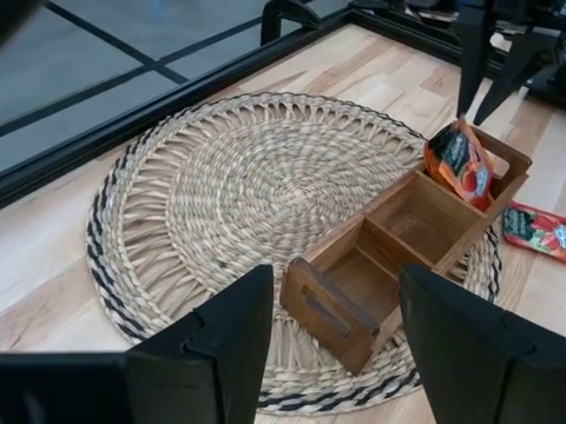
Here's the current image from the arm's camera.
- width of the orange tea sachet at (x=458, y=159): 7.1 cm
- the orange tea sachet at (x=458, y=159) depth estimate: 33.4 cm
